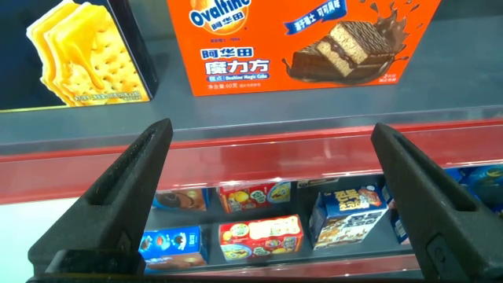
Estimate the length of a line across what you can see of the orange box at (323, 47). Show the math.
Physical size ≈ 20.6 cm
Endpoints: (180, 47), (415, 47)
Size in pixels = 415 − 180 = 235 px
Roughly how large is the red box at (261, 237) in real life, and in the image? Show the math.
Physical size ≈ 14.8 cm
Endpoints: (219, 243), (302, 232)
Size in pixels = √((302 − 219)² + (243 − 232)²) = 84 px
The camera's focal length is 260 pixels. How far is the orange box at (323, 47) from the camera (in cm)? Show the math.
Distance = focal length × physical size ÷ size in pixels = 260 × 20.6 ÷ 235 = 22.8 cm
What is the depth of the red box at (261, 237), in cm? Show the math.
Distance = focal length × physical size ÷ size in pixels = 260 × 14.8 ÷ 84 = 45.8 cm
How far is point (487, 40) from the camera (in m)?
0.293
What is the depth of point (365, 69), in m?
0.248
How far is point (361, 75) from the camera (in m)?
0.252
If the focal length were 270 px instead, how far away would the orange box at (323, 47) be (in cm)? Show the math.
Distance = focal length × physical size ÷ size in pixels = 270 × 20.6 ÷ 235 = 23.7 cm
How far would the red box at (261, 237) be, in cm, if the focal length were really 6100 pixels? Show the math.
Distance = focal length × physical size ÷ size in pixels = 6100 × 14.8 ÷ 84 = 1074.8 cm
